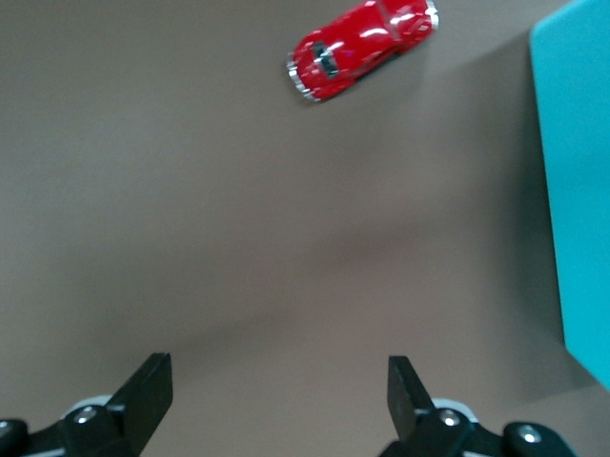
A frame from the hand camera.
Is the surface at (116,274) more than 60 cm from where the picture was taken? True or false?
False.
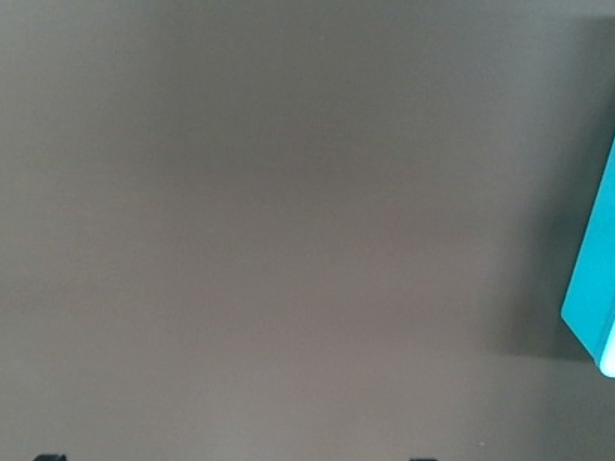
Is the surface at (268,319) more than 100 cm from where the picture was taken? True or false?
False.
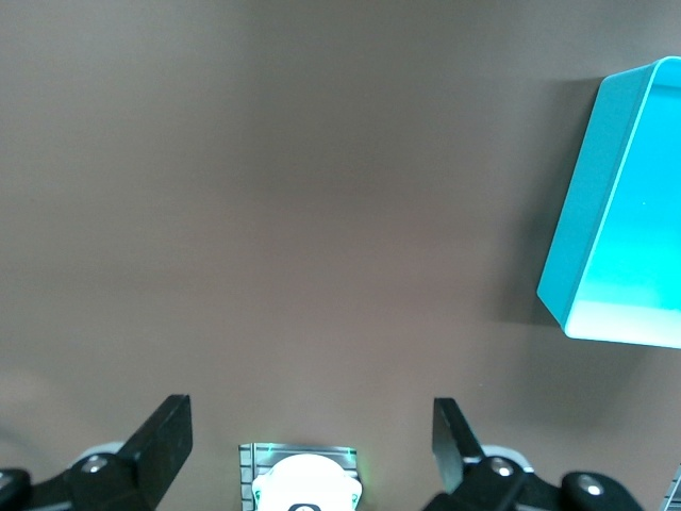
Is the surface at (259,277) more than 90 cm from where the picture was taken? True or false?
False.
